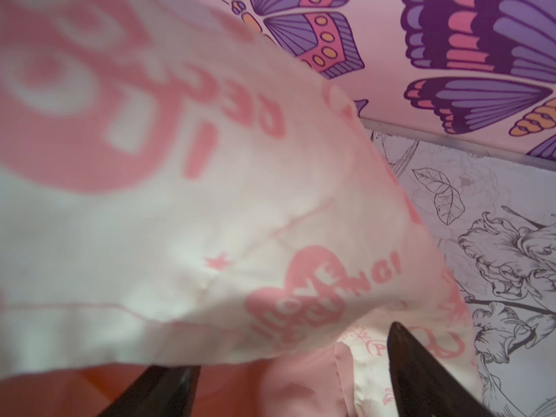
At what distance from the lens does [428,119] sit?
0.28 m

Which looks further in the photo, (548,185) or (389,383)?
(548,185)

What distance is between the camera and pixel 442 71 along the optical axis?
225 millimetres

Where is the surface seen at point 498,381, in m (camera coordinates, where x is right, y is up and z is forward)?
(0.180, -0.132, 0.181)

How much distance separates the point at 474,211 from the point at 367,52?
19.1cm

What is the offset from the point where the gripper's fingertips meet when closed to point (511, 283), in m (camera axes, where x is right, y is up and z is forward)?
(0.208, -0.015, 0.106)

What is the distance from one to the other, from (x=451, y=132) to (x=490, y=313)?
0.19 meters

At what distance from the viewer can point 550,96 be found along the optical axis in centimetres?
20.1

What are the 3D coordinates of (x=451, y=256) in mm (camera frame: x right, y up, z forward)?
(171, -44, 220)

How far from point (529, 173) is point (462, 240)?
10.6cm

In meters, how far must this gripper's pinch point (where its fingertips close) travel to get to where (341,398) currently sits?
0.12

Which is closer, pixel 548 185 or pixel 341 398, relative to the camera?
pixel 341 398

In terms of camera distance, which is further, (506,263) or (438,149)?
(438,149)

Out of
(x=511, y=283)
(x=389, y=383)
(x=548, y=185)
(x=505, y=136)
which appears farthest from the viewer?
(x=505, y=136)

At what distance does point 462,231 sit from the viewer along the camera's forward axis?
8.86 inches

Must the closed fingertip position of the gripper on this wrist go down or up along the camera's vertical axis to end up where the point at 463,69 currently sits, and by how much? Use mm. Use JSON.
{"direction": "up", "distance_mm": 176}

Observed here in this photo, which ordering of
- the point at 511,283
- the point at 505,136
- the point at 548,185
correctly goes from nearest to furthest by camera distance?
the point at 511,283 → the point at 548,185 → the point at 505,136

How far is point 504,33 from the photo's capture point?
18.1cm

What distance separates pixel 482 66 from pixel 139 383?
31.9cm

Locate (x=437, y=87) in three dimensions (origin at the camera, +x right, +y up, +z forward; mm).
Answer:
(173, 122, 240)

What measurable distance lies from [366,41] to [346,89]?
0.06m

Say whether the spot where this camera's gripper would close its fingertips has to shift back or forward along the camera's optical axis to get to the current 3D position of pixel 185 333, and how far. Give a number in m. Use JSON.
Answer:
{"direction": "back", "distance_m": 0.036}

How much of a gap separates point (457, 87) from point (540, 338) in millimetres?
227

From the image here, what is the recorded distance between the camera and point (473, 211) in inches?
9.03

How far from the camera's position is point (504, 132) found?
0.25m

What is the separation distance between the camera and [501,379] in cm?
18.1

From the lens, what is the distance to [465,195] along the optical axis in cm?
23.6
